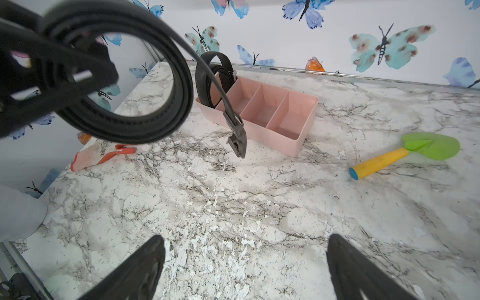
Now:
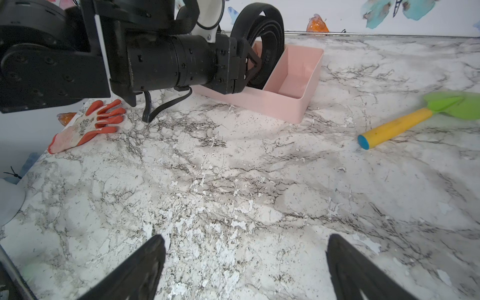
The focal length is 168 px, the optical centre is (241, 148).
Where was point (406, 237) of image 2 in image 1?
[388, 256]
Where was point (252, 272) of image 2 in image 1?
[260, 286]
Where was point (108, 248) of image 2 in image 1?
hidden
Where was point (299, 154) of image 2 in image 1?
[300, 181]
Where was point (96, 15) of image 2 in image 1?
moved
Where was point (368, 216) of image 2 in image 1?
[357, 237]
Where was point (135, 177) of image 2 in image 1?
[153, 196]
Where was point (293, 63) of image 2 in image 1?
[292, 103]
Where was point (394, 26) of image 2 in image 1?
[379, 71]
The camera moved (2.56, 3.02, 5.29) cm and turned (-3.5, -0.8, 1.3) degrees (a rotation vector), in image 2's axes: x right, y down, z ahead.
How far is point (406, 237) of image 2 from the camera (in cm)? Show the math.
Same point in image 1: (388, 256)
Lens distortion: small, but non-square pixels can throw off triangulation
Depth by eye: about 22.1 cm
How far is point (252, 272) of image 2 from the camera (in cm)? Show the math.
Same point in image 1: (260, 286)
Lens distortion: small, but non-square pixels can throw off triangulation
Depth by eye: about 24.6 cm
